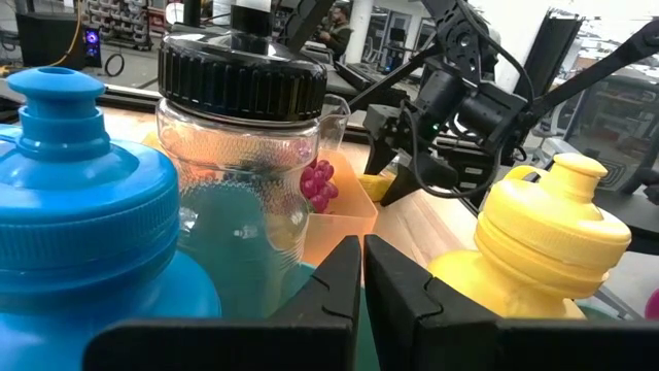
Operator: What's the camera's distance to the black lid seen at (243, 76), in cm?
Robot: about 11.4 centimetres
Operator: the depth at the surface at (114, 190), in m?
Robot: about 0.078 metres
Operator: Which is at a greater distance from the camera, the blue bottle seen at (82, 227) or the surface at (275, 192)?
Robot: the surface at (275, 192)
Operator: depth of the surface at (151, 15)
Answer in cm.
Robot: about 526.6 centimetres
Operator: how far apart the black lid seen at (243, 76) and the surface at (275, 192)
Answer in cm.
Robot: about 5.1 centimetres
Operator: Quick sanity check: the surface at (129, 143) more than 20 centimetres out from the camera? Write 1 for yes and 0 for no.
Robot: 0
